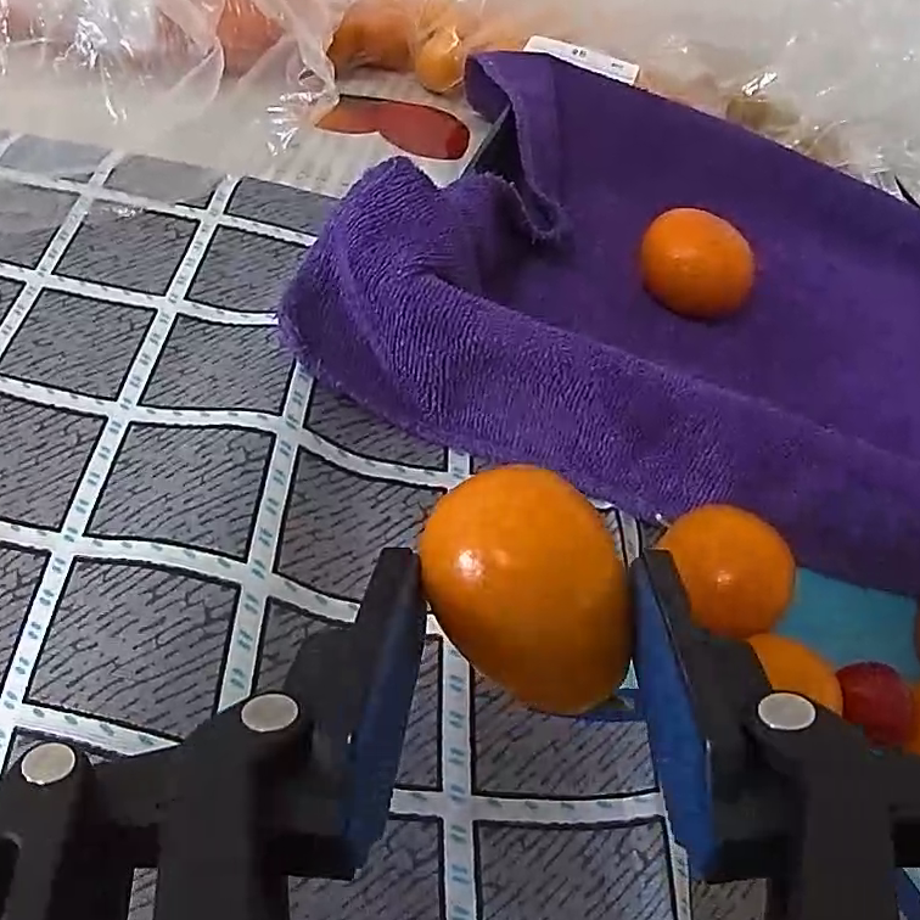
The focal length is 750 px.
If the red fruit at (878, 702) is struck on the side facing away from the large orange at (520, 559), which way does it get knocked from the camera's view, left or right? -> Left
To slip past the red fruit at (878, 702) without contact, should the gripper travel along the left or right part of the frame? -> Left
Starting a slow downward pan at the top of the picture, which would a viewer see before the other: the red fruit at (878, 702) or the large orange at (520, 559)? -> The large orange
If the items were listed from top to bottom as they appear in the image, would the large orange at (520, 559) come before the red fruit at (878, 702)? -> Yes
